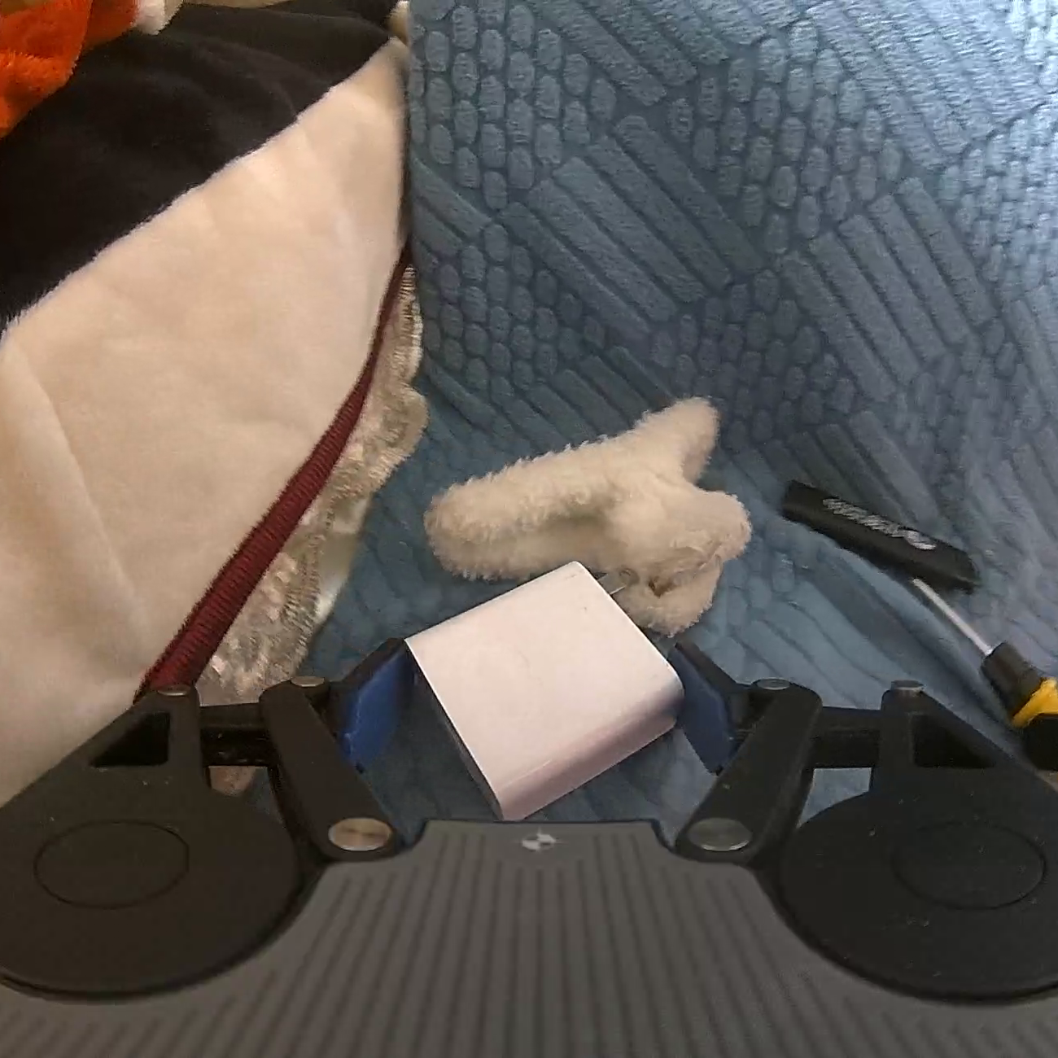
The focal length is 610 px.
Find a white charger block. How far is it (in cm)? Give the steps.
Pixel: (544, 684)
Edge pixels: (455, 733), (646, 636)
Span in the image = sqrt((646 - 455)^2 + (733 - 636)^2) = 214 px
Physical span: about 4.7 cm
Distance = focal length * physical span / span in the image = 610 * 4.7 / 214 = 13.4 cm
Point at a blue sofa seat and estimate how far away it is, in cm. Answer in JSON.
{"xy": [828, 651], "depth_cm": 18.2}
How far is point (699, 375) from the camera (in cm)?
21.7
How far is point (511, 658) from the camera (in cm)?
13.0
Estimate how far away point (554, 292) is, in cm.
20.5
